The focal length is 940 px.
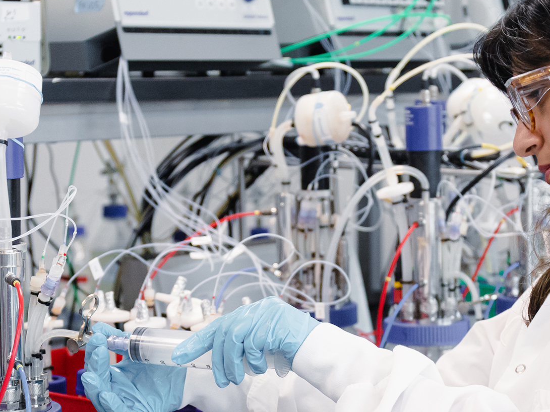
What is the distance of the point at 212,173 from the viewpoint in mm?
2672

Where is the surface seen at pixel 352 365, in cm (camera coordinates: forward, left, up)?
(107, -9, -18)

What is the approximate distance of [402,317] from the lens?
66.3 inches

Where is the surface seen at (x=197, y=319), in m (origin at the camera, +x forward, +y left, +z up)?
(1.40, 0.11, -0.17)

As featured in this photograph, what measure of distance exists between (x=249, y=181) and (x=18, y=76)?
170 centimetres

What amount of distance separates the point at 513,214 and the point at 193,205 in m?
0.73

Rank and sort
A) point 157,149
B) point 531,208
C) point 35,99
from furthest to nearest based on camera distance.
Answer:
point 157,149
point 531,208
point 35,99

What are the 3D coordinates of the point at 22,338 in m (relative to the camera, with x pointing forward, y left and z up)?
(1.05, 0.28, -0.15)

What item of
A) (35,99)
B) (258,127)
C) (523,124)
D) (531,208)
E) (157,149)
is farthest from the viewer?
(157,149)

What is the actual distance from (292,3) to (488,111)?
32.7 inches

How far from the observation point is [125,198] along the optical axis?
3.73 metres

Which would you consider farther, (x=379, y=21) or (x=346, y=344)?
(x=379, y=21)

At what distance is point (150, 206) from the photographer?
2.76 meters

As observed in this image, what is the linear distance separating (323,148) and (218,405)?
0.87 metres

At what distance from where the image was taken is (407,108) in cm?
174

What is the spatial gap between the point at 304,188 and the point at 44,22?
70 cm

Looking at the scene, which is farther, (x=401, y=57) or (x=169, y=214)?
(x=401, y=57)

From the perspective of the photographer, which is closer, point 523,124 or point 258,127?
point 523,124

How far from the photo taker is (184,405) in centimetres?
122

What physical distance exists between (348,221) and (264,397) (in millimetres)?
689

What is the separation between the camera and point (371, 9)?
8.01ft

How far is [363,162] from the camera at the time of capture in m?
2.22

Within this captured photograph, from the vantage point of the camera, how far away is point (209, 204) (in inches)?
119
